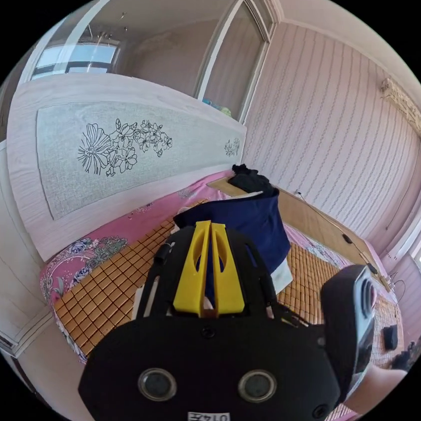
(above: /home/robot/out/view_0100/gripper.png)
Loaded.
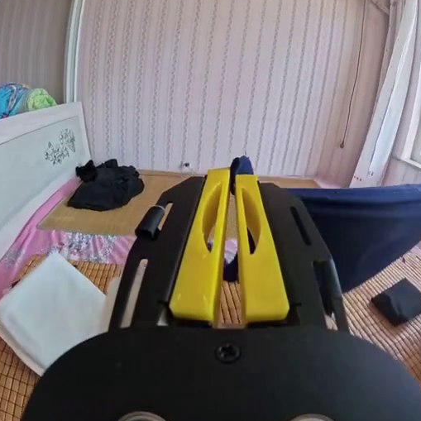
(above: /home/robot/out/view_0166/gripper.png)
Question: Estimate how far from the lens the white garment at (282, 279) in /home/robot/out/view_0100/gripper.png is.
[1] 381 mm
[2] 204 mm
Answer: 1

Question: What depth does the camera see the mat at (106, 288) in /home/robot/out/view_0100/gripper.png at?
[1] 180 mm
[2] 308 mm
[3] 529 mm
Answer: 2

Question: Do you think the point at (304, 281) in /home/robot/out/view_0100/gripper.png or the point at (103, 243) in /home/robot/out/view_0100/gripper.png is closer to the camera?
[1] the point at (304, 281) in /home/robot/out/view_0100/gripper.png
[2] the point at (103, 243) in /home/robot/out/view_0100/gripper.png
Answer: 2

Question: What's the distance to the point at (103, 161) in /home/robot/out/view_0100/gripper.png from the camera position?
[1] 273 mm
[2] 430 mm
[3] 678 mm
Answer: 2

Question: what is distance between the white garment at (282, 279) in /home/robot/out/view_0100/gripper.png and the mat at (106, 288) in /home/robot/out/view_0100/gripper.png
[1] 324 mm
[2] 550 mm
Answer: 2

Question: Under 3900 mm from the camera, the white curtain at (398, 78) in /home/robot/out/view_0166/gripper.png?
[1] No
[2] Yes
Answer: 2

